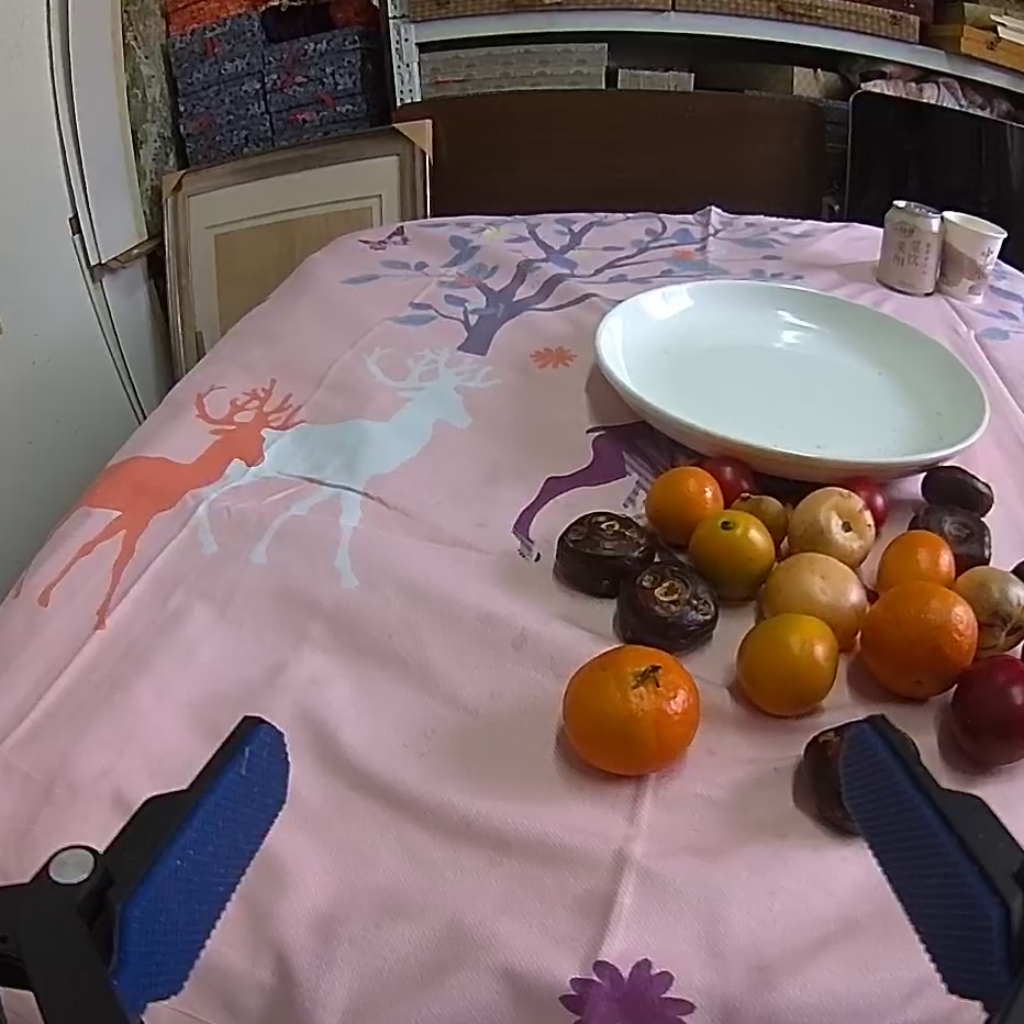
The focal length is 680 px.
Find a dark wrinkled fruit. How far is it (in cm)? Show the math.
Position in the image: (667, 608)
Edge pixels: (618, 594), (718, 615)
Span in pixels = √((718 - 618)² + (615 - 594)²) = 102 px
Actual span ≈ 4.0 cm
Distance from the camera = focal length · actual span / span in pixels = 680 · 4.0 / 102 = 26.7 cm
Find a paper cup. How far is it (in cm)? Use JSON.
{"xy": [971, 241], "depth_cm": 54.2}
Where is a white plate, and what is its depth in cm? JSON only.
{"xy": [807, 385], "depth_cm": 42.4}
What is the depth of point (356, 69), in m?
1.190
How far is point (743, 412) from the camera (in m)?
0.396
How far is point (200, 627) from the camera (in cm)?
27.0
